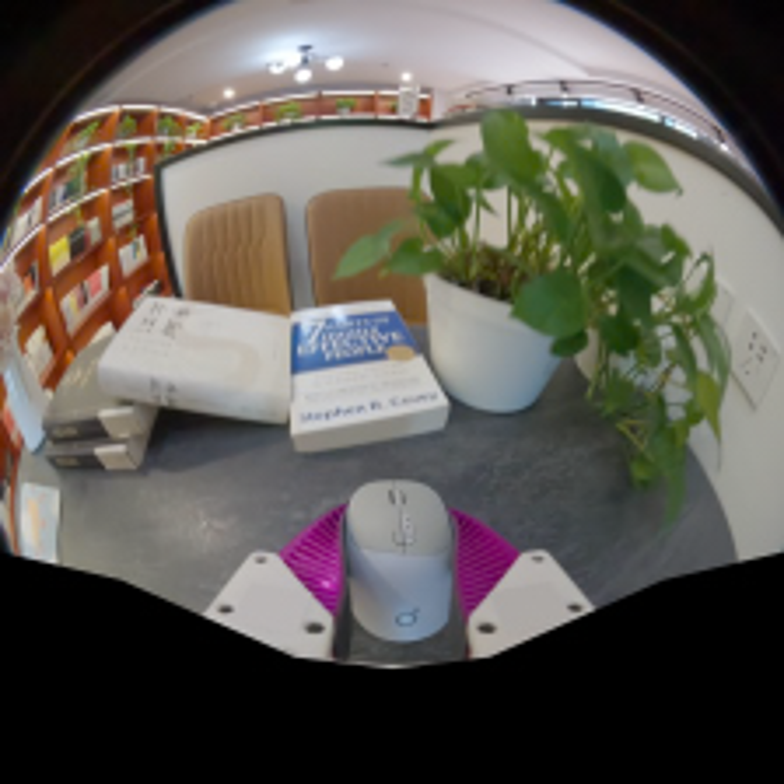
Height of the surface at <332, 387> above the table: 0.031 m
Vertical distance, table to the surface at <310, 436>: 0.022 m
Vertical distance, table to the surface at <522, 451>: 0.000 m
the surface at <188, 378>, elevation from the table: 0.071 m
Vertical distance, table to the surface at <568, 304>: 0.163 m
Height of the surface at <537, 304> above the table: 0.161 m
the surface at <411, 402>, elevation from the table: 0.031 m
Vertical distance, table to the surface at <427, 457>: 0.000 m
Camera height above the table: 0.223 m
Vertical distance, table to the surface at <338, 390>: 0.031 m
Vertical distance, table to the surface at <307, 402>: 0.030 m
